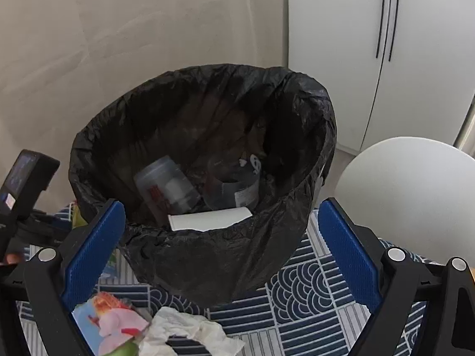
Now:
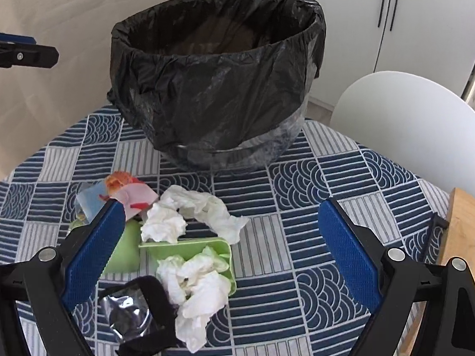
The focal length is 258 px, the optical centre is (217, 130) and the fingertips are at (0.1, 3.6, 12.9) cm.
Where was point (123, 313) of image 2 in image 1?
out of view
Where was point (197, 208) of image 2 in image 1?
[190, 334]
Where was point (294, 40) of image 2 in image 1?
[299, 190]
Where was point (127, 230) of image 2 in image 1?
[121, 353]
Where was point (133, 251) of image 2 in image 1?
out of view
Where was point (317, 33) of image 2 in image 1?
[327, 156]
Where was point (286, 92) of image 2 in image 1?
[286, 248]
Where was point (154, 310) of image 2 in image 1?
out of view
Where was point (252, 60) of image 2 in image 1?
[242, 239]
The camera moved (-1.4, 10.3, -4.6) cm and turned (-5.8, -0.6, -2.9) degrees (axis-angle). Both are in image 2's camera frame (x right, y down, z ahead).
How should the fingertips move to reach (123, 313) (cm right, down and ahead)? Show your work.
Same point in image 1: out of view, so can't triangulate
Depth by eye ≈ 16.8 cm
Right of the camera ≈ -8.0 cm
Down from the camera ≈ 15.6 cm
From the fingertips = (right, down, depth) - fingertips = (-8.0, 15.6, 16.8) - (0.1, 3.6, 12.9) = (-8.1, 12.0, 3.9) cm
Would the fingertips close on that exact spot? no
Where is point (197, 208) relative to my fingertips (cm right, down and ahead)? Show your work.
Same point in image 1: (190, 334)
Lens distortion: too large to triangulate
Depth by eye ≈ 27.0 cm
Right of the camera ≈ -2.2 cm
Down from the camera ≈ 8.4 cm
From the fingertips = (right, down, depth) - fingertips = (-2.2, 8.4, 27.0) - (0.1, 3.6, 12.9) = (-2.3, 4.8, 14.1) cm
Would the fingertips close on that exact spot? no
